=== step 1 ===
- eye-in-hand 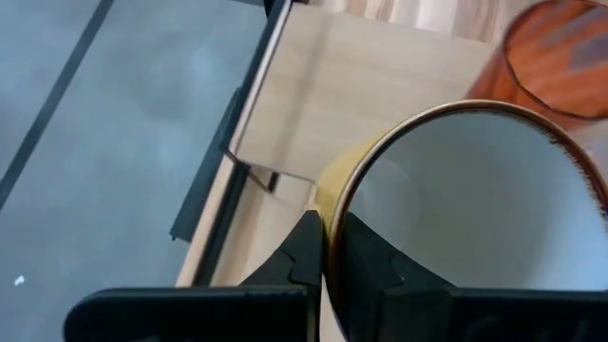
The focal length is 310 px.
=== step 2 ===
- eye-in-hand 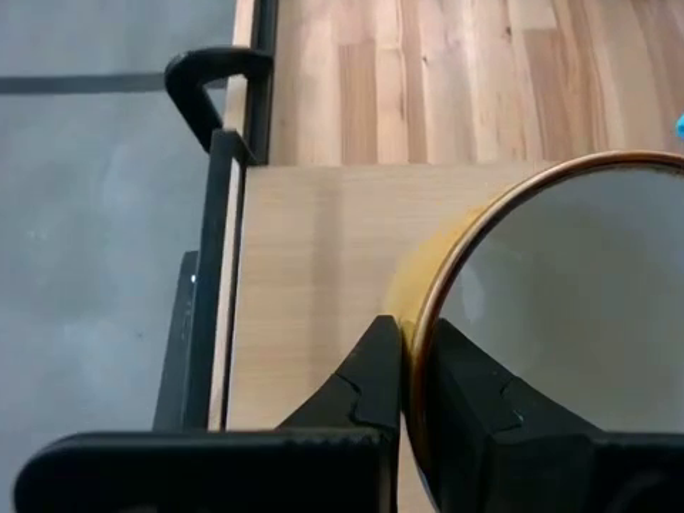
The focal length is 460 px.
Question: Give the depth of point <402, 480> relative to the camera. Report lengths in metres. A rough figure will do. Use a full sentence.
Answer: The image puts point <402, 480> at a depth of 0.2 m.

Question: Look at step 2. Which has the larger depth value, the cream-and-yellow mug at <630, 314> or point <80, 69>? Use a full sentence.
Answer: Of the cream-and-yellow mug at <630, 314> and point <80, 69>, the one farther from the camera is point <80, 69>.

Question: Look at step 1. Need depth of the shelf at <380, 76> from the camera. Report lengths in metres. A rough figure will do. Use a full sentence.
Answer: The distance between the camera and the shelf at <380, 76> comes out to 0.3 m.

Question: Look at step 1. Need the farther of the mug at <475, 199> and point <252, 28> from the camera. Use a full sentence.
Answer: Measured from the camera, the farther of the mug at <475, 199> and point <252, 28> is point <252, 28>.

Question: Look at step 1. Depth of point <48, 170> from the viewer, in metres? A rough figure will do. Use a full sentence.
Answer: Point <48, 170> appears at a camera distance of 1.4 m.

